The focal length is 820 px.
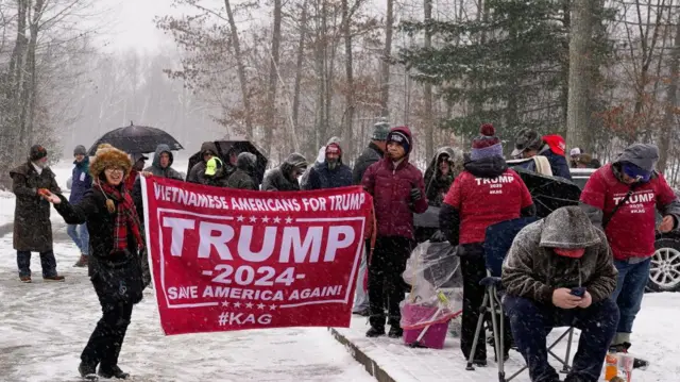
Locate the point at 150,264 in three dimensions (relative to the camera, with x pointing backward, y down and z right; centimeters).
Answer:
(-630, 56, -145)

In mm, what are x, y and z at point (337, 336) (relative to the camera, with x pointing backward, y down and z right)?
(-7949, 1404, -26)

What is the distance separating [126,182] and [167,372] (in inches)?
63.8

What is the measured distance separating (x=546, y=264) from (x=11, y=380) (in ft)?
13.7

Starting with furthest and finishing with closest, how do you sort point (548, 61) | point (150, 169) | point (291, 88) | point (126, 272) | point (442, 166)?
point (291, 88) → point (548, 61) → point (150, 169) → point (442, 166) → point (126, 272)

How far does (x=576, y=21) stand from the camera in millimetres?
16219

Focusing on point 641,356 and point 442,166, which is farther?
point 442,166

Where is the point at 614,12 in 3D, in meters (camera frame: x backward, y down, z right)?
(-24.94, -5.40, 8.31)

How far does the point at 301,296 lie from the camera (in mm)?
7043

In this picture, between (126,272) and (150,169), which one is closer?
(126,272)

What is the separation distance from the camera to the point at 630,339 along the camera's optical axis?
7.14 metres

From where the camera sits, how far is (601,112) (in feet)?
78.6

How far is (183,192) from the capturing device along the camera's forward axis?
6.55m

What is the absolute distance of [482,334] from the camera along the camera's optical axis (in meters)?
6.54

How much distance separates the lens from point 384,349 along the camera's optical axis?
7.00 meters

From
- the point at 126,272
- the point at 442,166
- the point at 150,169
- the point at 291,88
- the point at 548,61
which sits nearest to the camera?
the point at 126,272

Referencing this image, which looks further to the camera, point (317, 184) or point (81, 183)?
point (81, 183)

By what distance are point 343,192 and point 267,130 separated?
3124cm

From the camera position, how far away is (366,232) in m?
7.29

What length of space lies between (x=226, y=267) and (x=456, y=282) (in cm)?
199

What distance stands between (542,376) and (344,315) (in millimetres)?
2371

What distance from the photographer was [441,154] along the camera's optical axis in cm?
855

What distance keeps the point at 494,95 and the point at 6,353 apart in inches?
866
